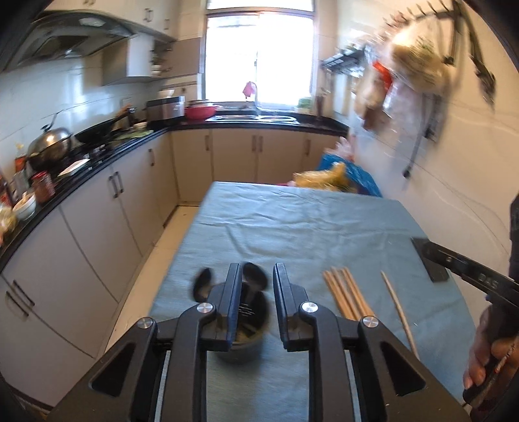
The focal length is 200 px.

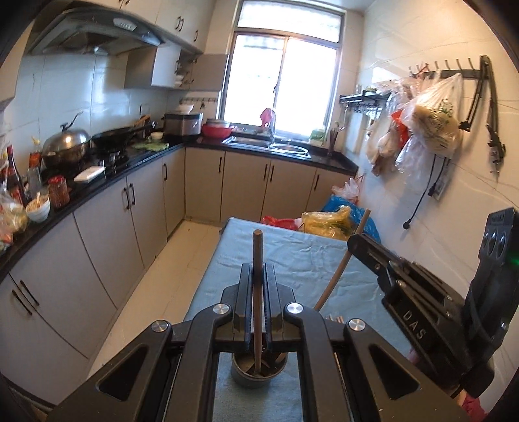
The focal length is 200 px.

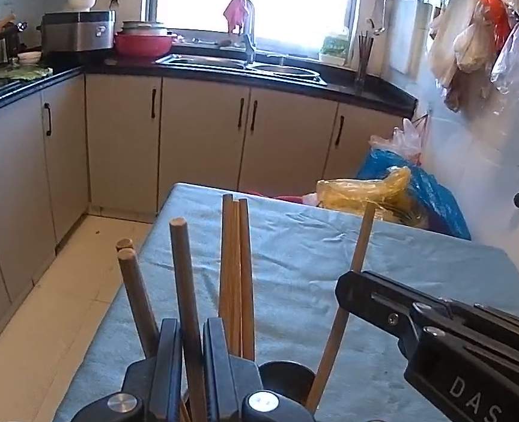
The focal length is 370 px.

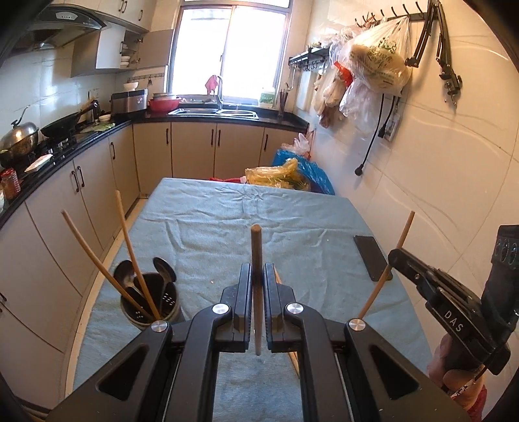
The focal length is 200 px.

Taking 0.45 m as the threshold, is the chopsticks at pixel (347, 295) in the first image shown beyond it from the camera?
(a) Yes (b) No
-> b
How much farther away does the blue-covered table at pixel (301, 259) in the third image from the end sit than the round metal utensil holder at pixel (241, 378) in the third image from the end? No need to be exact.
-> 0.4 m
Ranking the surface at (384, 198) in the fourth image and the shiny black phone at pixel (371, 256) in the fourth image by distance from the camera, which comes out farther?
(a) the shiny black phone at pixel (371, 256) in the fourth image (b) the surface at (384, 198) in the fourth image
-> b
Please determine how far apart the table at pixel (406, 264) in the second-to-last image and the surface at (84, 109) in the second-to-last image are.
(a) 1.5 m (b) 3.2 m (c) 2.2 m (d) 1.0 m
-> a
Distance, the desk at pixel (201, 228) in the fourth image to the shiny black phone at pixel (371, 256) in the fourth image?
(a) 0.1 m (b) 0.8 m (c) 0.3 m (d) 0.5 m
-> d
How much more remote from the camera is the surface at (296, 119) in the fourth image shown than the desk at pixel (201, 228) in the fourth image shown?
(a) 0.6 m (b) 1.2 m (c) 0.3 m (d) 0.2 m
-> b
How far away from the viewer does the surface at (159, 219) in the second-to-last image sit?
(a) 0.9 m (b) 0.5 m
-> b
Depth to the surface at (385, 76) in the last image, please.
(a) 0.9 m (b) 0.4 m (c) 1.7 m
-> b
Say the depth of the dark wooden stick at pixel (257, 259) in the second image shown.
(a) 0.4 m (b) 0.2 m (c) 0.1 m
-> c
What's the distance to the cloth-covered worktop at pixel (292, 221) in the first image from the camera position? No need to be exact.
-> 0.5 m
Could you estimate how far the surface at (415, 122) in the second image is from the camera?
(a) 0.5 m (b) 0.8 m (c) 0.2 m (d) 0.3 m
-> a
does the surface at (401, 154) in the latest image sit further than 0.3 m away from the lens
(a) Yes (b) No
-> a
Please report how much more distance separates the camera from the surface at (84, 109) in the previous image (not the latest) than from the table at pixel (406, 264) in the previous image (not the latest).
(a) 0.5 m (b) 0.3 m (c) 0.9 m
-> c
